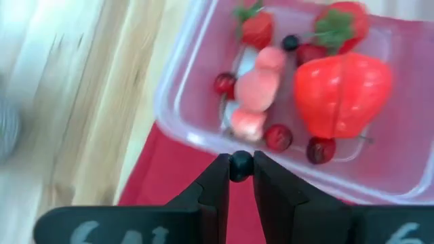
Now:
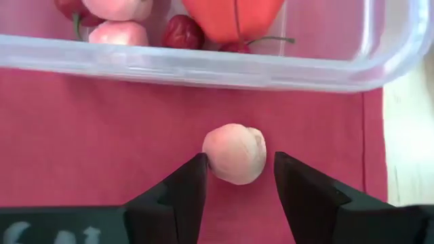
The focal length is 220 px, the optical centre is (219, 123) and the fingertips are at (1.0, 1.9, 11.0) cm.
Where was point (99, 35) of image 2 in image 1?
[239, 119]
